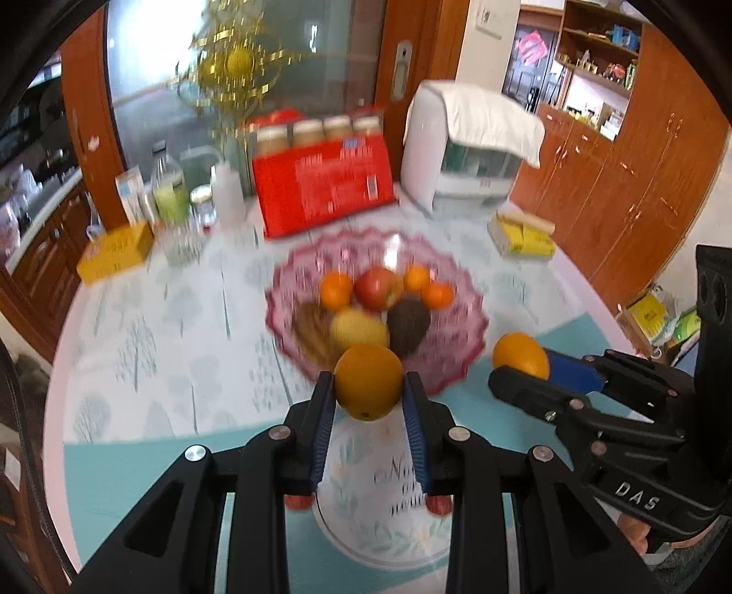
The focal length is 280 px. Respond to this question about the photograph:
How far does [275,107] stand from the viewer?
0.466 m

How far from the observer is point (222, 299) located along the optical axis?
15.62 inches

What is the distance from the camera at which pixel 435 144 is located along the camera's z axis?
1.482 ft

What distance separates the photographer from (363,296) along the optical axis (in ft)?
1.223

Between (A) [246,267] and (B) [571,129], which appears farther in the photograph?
(B) [571,129]

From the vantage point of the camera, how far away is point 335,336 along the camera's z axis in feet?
1.029

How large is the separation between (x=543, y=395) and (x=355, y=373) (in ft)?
0.287

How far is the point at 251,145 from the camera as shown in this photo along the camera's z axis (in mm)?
387

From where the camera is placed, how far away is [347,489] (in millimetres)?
257

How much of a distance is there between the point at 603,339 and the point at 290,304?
589 millimetres

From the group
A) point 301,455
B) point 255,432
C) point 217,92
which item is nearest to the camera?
point 301,455

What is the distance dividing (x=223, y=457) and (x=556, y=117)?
2.339 metres

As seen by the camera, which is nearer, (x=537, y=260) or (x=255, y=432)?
(x=255, y=432)

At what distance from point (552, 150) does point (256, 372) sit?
2252 millimetres

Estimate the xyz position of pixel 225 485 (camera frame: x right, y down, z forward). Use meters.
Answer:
(-0.041, 0.052, 0.064)

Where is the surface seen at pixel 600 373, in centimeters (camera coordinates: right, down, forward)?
(13.6, 3.7, 11.7)

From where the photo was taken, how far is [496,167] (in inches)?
20.26

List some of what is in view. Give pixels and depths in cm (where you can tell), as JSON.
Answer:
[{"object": "pale patterned tablecloth", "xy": [159, 343], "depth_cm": 33.6}, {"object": "scalloped pink glass fruit dish", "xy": [458, 361]}]
